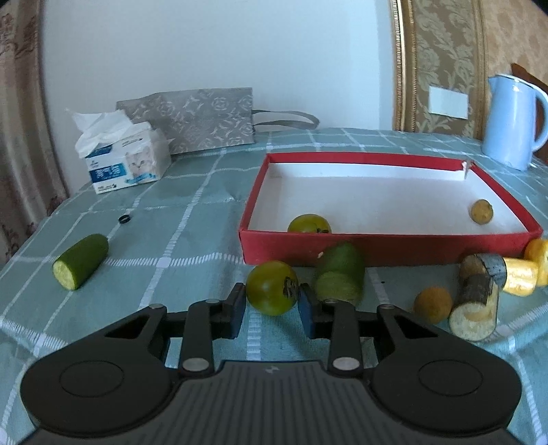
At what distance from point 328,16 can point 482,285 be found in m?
0.818

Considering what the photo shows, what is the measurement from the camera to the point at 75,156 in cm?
76.6

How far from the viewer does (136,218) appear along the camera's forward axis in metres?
0.284

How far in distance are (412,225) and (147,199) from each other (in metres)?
0.331

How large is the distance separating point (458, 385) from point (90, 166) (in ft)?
1.587

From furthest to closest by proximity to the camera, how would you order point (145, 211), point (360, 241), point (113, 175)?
1. point (113, 175)
2. point (145, 211)
3. point (360, 241)

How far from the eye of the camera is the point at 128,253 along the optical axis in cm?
22.8

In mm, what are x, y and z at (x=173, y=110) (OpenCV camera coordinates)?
(-194, -232, 441)

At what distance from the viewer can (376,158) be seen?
0.328 meters

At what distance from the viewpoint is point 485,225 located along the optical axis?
22.2cm

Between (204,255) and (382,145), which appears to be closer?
(204,255)

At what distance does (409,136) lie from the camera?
562mm

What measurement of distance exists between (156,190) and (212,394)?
0.353 meters

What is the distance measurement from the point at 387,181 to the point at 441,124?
588mm

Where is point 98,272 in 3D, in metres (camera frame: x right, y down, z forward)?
(-0.168, 0.043, 0.204)

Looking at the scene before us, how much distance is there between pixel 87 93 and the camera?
0.647 metres

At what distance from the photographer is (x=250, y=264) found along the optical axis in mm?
203

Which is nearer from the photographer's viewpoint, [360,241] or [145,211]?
[360,241]

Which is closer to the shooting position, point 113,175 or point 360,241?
point 360,241

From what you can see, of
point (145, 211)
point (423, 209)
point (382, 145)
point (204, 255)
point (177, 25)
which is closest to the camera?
point (204, 255)

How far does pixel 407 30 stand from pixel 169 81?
746mm

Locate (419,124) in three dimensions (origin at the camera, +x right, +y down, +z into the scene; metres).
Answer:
(0.461, -0.324, 0.660)

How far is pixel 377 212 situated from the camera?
25.8 cm
